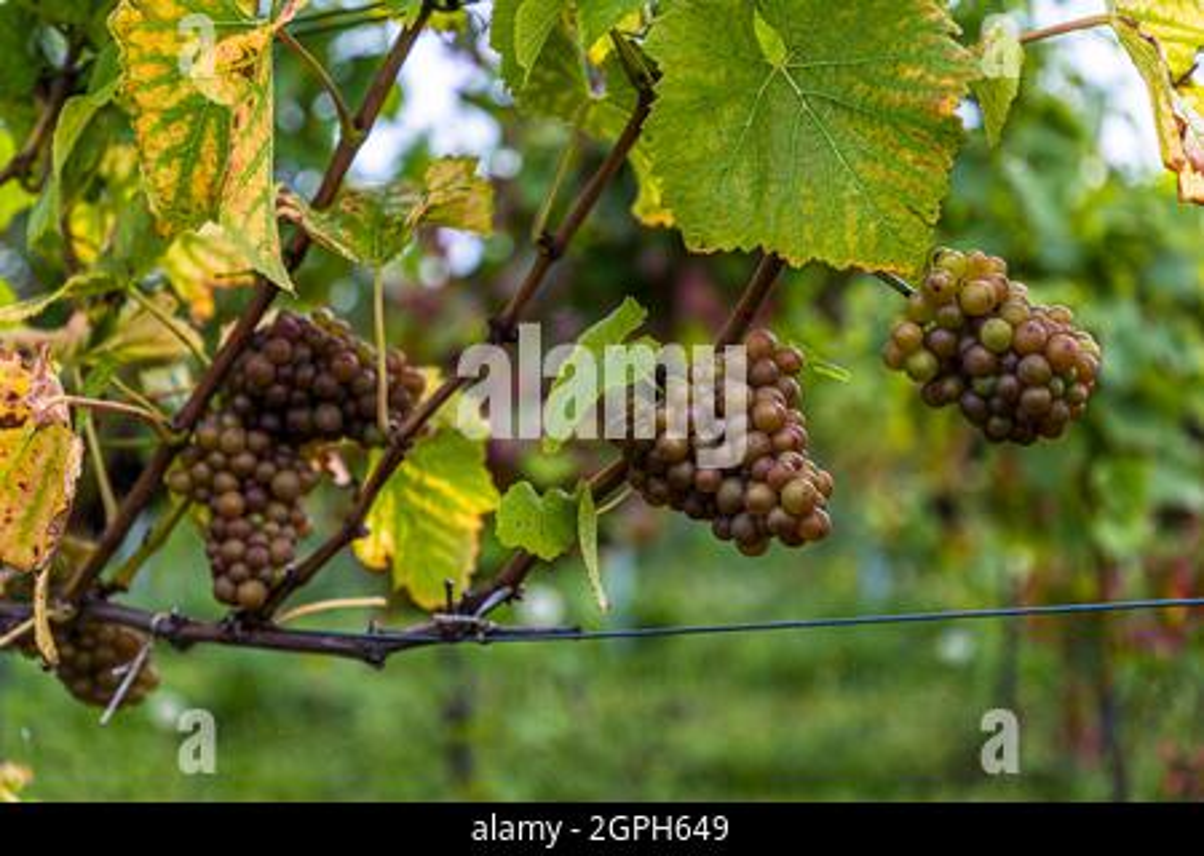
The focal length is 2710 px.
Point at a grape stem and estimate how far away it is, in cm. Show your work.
Position in the image: (458, 383)
Opposite edges: (271, 613), (651, 94)
Size in the image = √((651 − 271)² + (613 − 94)²) = 643 px
Actual size ≈ 25.5 cm
Distance from the camera = focal length × actual size ÷ size in the image = 2710 × 25.5 ÷ 643 = 107.5 cm
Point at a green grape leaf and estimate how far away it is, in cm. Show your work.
Position in the image: (397, 212)
Opposite edges: (284, 218), (490, 193)
Size in the image = √((490 − 284)² + (218 − 193)²) = 208 px
Actual size ≈ 8.1 cm
Distance from the camera = focal length × actual size ÷ size in the image = 2710 × 8.1 ÷ 208 = 105.5 cm
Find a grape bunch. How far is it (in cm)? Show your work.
Position in the image: (279, 440)
Opposite edges: (215, 595), (346, 325)
Size in the image = √((346 − 215)² + (595 − 325)²) = 300 px
Actual size ≈ 12.0 cm
Distance from the camera = focal length × actual size ÷ size in the image = 2710 × 12.0 ÷ 300 = 108.4 cm
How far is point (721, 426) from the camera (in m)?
0.944
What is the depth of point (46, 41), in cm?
117.2
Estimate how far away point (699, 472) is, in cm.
93.9
